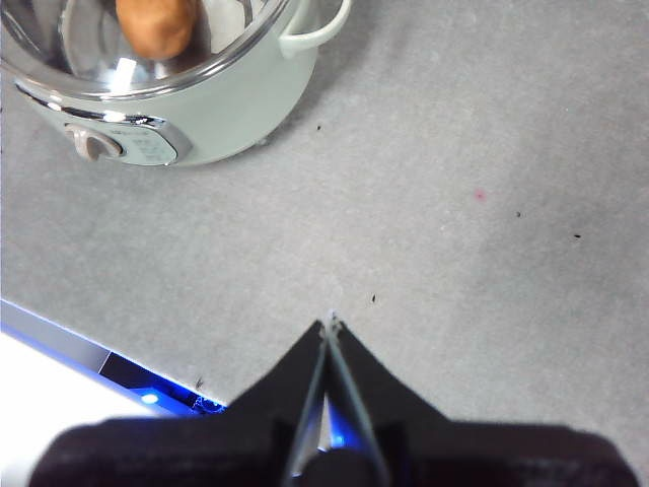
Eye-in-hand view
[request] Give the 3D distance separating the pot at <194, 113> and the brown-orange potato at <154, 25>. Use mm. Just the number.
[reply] 82
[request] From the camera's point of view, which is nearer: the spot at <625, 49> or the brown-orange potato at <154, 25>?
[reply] brown-orange potato at <154, 25>
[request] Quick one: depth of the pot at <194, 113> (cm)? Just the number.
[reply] 31.7
